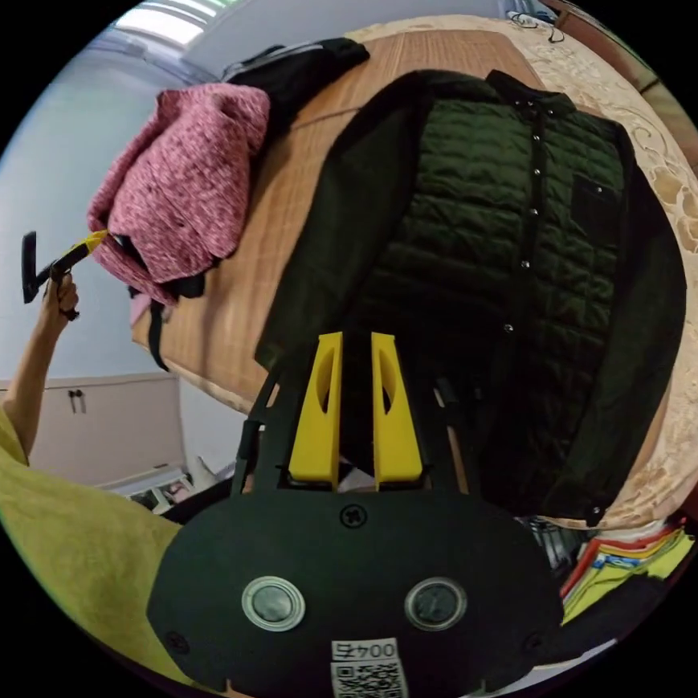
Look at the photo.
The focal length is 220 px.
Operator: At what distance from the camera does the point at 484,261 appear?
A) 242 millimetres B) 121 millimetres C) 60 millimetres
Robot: A
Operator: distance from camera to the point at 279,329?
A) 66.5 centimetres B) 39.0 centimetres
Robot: B
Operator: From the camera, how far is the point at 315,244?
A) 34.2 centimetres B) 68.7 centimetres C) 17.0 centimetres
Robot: A
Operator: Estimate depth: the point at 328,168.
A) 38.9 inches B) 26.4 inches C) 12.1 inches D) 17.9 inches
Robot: C
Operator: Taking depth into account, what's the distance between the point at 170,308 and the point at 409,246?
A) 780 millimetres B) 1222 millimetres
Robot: A
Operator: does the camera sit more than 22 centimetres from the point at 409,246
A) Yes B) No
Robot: A
